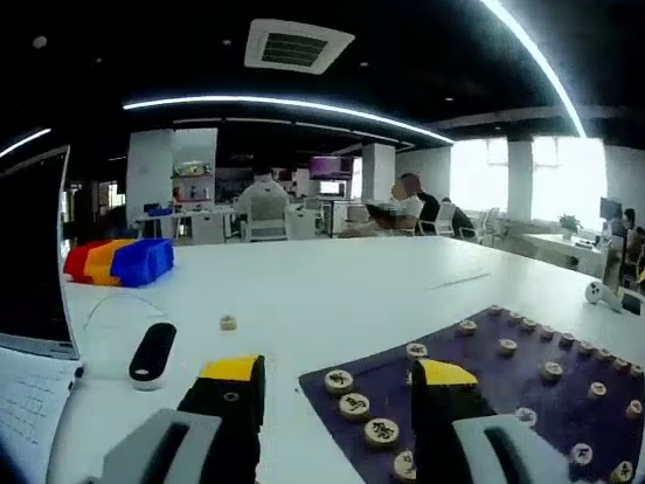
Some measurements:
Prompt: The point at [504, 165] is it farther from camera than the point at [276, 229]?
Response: yes

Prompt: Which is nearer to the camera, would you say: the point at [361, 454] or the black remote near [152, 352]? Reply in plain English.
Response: From the camera's viewpoint, the closer of the point at [361, 454] and the black remote near [152, 352] is the point at [361, 454].

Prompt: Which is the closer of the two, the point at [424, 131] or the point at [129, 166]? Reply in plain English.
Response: Of the point at [424, 131] and the point at [129, 166], the lower depth value goes to the point at [129, 166].

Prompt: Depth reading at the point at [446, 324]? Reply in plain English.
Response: Judging by eye, the point at [446, 324] is 0.34 meters from the camera.

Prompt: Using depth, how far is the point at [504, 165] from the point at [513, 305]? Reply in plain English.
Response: The segment joining the point at [504, 165] and the point at [513, 305] has a length of 5.19 meters.

